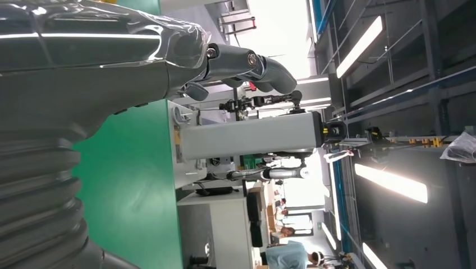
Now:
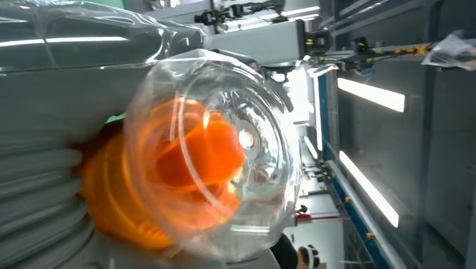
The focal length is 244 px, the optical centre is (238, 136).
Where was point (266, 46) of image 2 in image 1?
[285, 134]
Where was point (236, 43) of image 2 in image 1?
[257, 129]
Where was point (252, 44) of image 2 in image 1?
[271, 131]
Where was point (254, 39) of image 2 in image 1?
[273, 127]
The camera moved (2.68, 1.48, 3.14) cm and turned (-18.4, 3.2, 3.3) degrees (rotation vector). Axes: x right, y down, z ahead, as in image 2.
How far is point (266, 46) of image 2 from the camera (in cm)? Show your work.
In image 1: (285, 134)
Lens distortion: small
With the camera's turn undone = (285, 134) rotated by (18.4, -3.2, -3.3) degrees = (271, 51)
Shift in x = 271 − 266 = 5 px, too small to triangulate
Estimated depth ≈ 141.0 cm
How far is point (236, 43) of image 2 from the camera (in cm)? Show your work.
In image 1: (257, 129)
Lens distortion: small
With the camera's turn undone = (257, 129) rotated by (18.4, -3.2, -3.3) degrees = (241, 46)
Shift in x = 241 − 236 = 5 px, too small to triangulate
Estimated depth ≈ 141.9 cm
